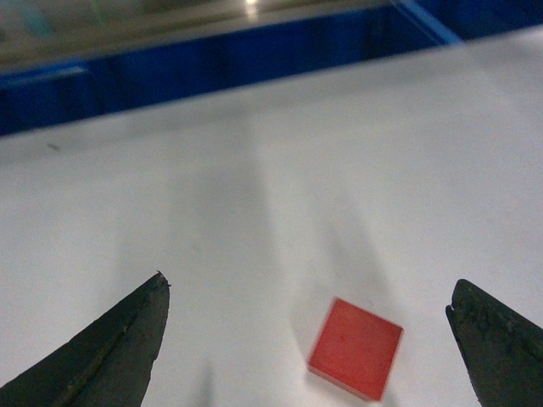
the spot at (515, 283) vs the spot at (89, 367), which is further away
Answer:
spot at (515, 283)
Can you tell how far the spot at (113, 367) is from the camera in centimetres? Digits only.
Answer:
6.9
Tell me how far into the scene the spot at (450, 208) sits, measured from the camera. Answer in centimetres. Digits only.
Answer:
25.7
How distant is the spot at (515, 283) from the spot at (473, 326) in centimetres? Digits only.
Answer:
17.1
How long would a straight line from the spot at (365, 235) to the spot at (450, 208) be in centimetres? Digits only.
Answer:
7.1
